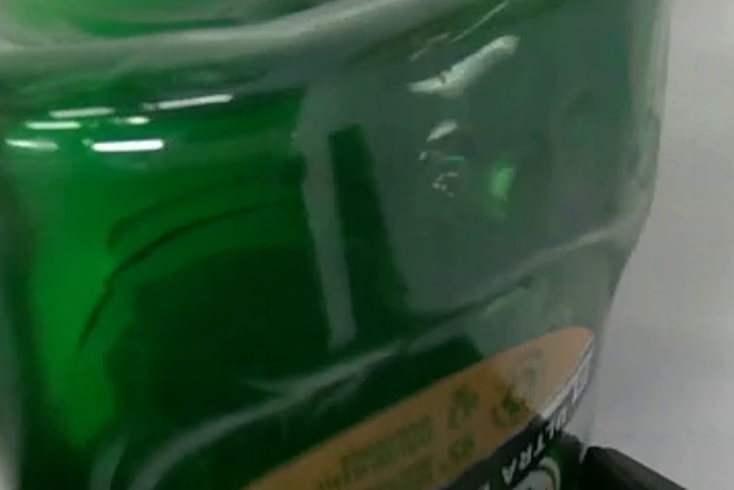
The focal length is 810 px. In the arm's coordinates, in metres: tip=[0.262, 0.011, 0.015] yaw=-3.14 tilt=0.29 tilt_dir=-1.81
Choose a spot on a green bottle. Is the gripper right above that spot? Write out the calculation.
Green bottle: at (275, 195)
Where the gripper would land: (363, 461)
Error right in the picture ≈ -0.011 m
Error up in the picture ≈ 0.064 m
Picture right, in the arm's axes = (cos(yaw), sin(yaw)) = (cos(-3.14), sin(-3.14)) = (-1.000, -0.002)
Picture up, in the arm's axes = (-sin(yaw), cos(yaw)) = (0.002, -1.000)
Move = error right × picture right + error up × picture up = -0.011 × (-1.000, -0.002) + 0.064 × (0.002, -1.000) = (0.011, -0.064) m
Target = tip + move = (0.262, 0.011) + (0.011, -0.064) = (0.273, -0.053) m
Distance to move = √(0.011² + (-0.064)²) = 0.065 m
Lined up (within 0.02 m)? 0.065 ≥ 0.02, so no
